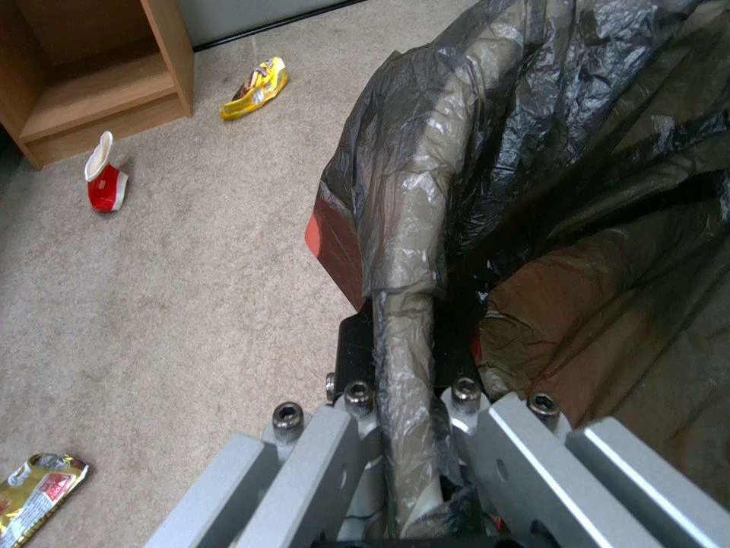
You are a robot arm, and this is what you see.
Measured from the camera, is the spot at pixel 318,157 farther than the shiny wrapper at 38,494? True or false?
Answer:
True.
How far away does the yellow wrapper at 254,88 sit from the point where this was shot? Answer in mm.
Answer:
Around 869 millimetres.
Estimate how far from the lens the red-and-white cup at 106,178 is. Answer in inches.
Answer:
Around 29.0 inches.
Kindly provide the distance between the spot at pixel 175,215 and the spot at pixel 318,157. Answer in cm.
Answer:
Around 29.4 centimetres.
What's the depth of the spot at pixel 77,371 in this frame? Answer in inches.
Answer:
Around 22.6 inches.
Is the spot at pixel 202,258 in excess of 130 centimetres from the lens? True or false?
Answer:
False.
